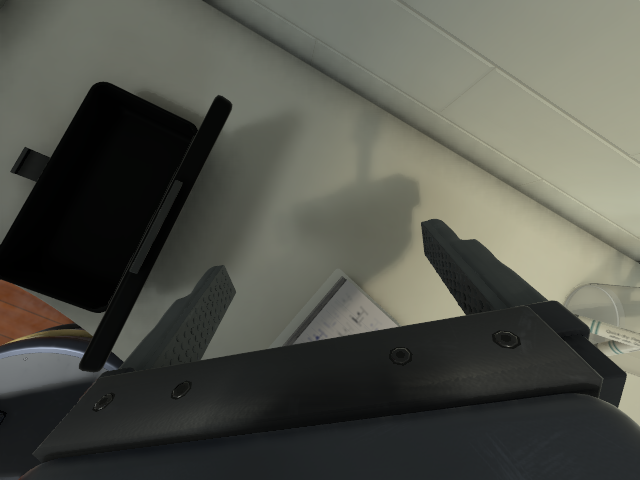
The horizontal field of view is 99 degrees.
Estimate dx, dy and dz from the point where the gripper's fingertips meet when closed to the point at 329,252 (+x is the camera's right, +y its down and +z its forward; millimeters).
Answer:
(9, 3, 152)

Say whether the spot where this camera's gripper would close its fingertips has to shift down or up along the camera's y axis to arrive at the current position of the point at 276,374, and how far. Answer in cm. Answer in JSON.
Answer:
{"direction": "down", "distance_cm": 1.9}

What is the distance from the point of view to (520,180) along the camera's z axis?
343 mm

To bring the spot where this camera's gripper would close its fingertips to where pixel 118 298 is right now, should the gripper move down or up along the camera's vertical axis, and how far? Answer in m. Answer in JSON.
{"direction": "down", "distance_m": 0.021}

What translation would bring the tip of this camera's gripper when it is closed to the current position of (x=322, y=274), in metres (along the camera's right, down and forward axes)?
(0.002, 0.027, 0.149)

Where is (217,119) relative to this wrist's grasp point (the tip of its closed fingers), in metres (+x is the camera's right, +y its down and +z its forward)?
(-0.064, -0.084, 0.012)

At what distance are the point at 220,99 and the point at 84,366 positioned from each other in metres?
0.169

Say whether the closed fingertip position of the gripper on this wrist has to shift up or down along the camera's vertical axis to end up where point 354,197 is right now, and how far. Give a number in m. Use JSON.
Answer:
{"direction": "up", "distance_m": 0.060}

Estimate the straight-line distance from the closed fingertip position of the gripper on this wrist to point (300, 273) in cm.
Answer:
14.9

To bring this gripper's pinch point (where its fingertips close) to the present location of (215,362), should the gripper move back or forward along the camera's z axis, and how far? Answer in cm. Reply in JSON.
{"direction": "back", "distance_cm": 8.6}

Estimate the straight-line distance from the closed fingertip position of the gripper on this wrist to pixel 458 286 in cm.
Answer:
7.3

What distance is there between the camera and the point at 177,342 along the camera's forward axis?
109mm

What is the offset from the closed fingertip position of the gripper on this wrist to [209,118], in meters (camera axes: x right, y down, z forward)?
(-0.068, -0.084, 0.010)

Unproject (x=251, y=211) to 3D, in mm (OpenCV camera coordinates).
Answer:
(-73, -30, 294)

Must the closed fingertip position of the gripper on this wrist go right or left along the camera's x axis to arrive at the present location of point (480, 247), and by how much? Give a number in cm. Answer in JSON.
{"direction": "right", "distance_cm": 6.2}

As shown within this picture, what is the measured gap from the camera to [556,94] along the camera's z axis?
0.732 ft

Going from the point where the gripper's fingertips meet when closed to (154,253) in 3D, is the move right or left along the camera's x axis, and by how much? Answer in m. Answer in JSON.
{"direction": "left", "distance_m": 0.096}

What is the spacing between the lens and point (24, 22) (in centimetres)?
26.2
